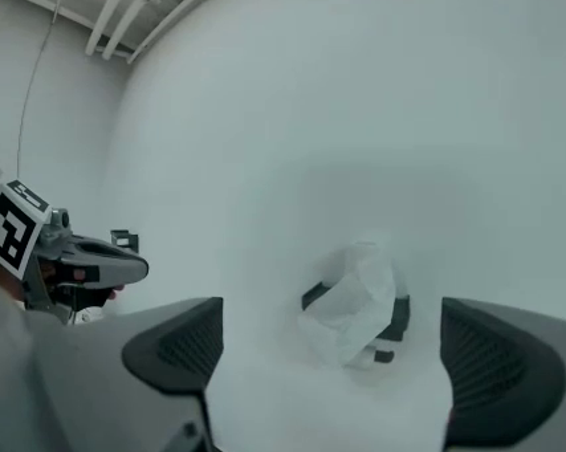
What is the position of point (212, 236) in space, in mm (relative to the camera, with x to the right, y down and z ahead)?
(-198, 31, 570)

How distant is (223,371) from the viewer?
1.906 ft

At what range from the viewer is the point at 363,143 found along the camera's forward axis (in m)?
0.332

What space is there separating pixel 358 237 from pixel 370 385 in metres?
0.309

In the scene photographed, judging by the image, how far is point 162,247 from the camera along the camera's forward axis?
75.9cm

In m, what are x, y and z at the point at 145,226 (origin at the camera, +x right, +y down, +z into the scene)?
(-0.629, 0.011, 0.865)

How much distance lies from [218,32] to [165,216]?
2.596 feet

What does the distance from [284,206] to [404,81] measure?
0.360 metres

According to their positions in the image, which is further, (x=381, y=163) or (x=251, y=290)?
(x=251, y=290)

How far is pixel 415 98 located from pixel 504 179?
217mm

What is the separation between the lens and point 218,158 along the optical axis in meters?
0.562

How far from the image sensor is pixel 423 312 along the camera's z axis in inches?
10.93

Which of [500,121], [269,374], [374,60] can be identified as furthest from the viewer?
[269,374]

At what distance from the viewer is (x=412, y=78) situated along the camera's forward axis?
267 millimetres

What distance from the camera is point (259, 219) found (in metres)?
0.474

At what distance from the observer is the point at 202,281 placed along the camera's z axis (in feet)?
1.990

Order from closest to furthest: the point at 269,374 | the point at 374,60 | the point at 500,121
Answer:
1. the point at 500,121
2. the point at 374,60
3. the point at 269,374

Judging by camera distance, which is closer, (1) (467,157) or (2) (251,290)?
(1) (467,157)

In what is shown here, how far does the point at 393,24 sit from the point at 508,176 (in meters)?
0.416

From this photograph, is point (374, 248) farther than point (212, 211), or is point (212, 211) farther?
point (212, 211)

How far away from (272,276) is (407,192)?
0.331 m

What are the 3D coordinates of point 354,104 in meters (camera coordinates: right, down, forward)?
(0.136, -0.246, 0.338)

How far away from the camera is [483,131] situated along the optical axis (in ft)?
0.676
